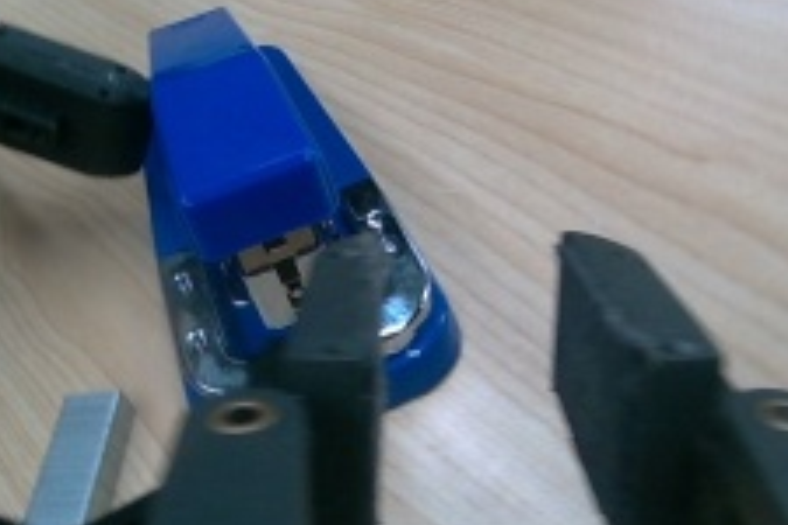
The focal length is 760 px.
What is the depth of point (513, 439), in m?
0.146
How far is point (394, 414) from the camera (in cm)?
15.3
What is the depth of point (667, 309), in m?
0.083
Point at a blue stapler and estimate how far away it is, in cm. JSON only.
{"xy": [260, 183], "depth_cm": 11.8}
